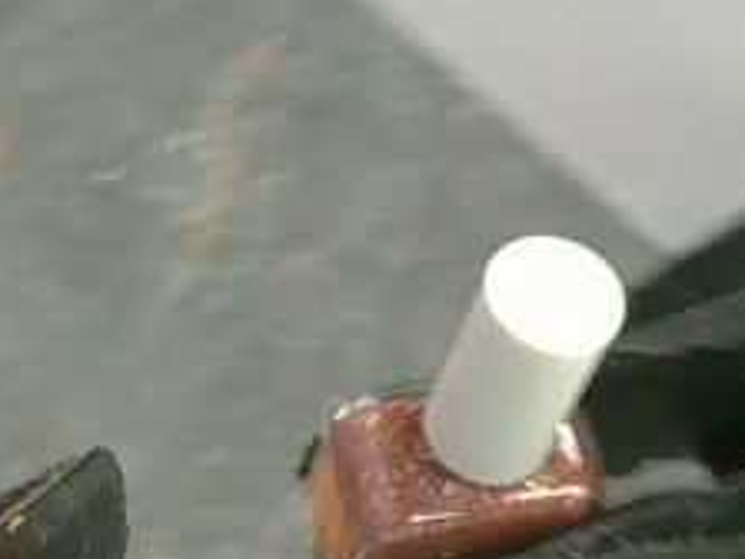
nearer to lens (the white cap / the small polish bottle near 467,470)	the white cap
